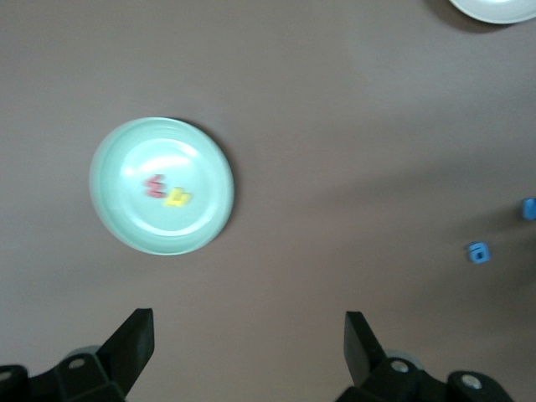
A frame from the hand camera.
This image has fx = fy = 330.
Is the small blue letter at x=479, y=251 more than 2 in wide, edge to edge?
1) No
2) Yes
1
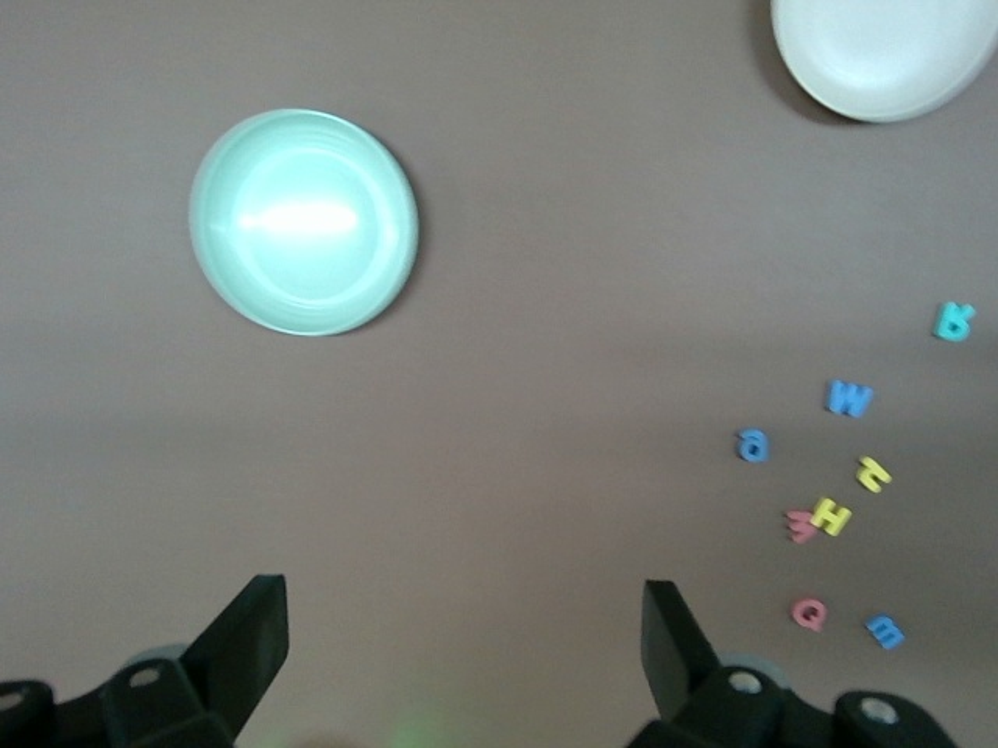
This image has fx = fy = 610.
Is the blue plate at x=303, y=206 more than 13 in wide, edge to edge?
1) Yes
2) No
2
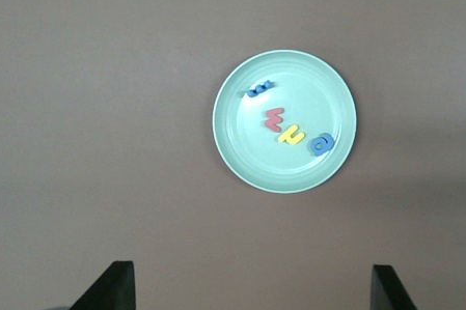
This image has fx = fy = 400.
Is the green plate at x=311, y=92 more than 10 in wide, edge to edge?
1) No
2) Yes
1
